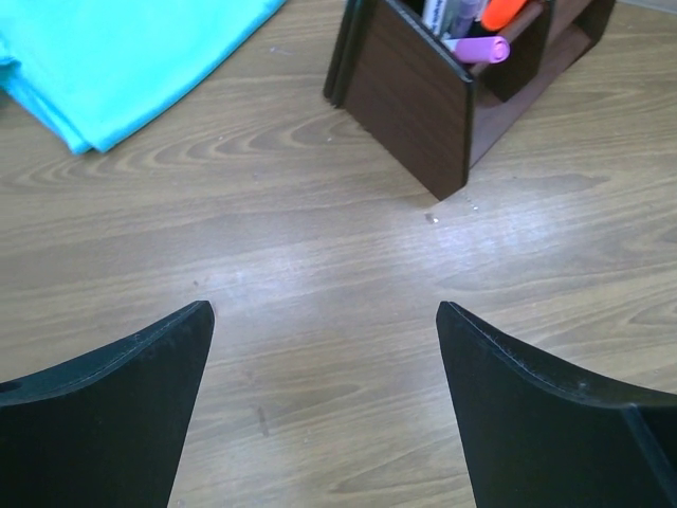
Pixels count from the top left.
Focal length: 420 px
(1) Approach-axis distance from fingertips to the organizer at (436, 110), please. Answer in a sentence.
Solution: Along where the gripper points, the separation between its tips and the organizer at (436, 110) is 16.0 cm.
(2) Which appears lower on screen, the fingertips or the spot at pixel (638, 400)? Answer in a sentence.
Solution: The spot at pixel (638, 400) is lower in the photo.
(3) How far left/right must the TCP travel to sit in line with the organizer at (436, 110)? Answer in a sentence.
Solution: Laterally, the organizer at (436, 110) lies away from the gripper tips by 6.7 cm to the right.
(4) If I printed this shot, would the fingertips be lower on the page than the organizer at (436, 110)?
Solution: Yes.
